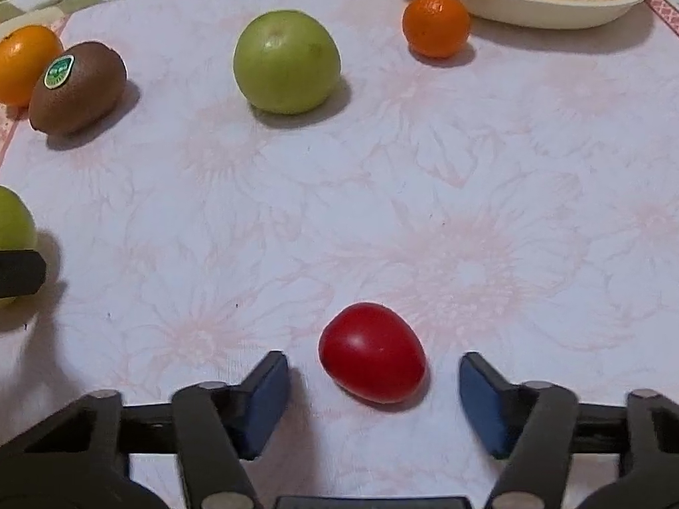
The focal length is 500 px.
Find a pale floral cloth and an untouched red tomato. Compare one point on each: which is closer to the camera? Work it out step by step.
Pale floral cloth: at (497, 209), depth ≈ 20.6 cm
Untouched red tomato: at (372, 353), depth ≈ 13.6 cm
Comparison: 13.6 < 20.6
Closer: untouched red tomato
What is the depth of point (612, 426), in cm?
8.6
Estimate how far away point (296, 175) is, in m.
0.22
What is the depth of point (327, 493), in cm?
14.6
